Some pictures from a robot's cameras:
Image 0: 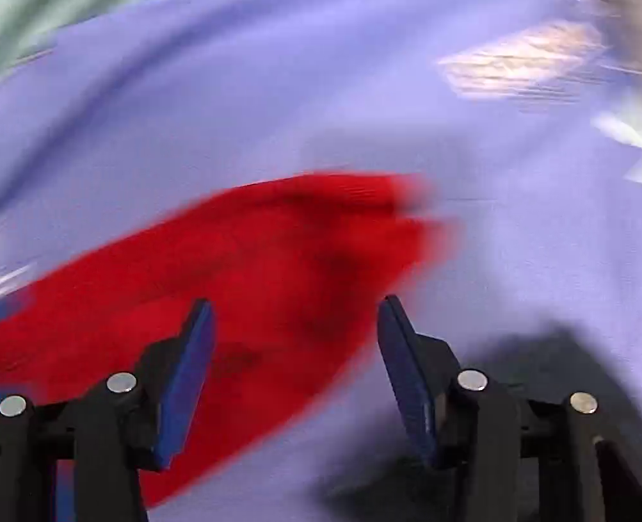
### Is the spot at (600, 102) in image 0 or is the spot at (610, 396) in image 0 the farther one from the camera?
The spot at (600, 102) in image 0 is further away.

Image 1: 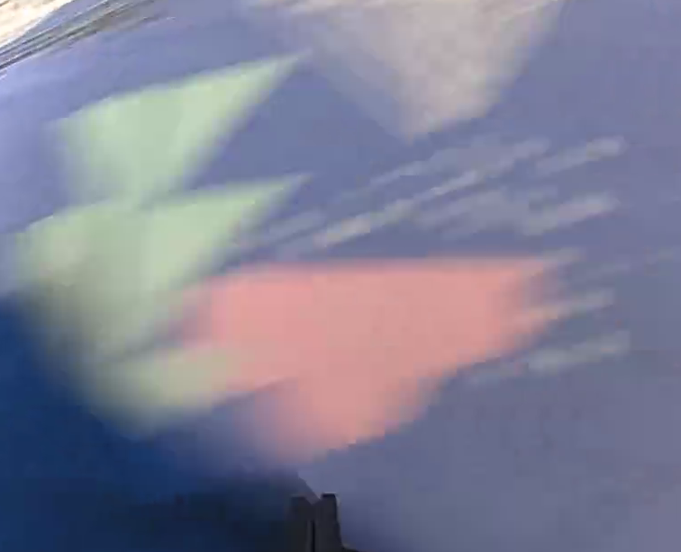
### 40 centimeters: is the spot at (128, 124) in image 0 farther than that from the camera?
no

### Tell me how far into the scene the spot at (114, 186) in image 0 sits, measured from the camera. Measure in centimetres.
I'd estimate 21.0 centimeters.

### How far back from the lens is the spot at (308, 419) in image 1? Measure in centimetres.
About 13.6 centimeters.

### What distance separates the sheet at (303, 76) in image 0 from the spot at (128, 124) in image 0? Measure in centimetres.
Close to 11.6 centimeters.

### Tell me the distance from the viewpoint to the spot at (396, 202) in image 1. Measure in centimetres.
16.1 centimeters or so.

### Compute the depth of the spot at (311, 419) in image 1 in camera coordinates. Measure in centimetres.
13.6 centimeters from the camera.

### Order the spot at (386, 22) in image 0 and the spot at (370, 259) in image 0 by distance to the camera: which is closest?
Looks like the spot at (370, 259) in image 0.

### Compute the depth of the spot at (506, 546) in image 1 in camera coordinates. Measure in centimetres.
11.3 centimeters or so.

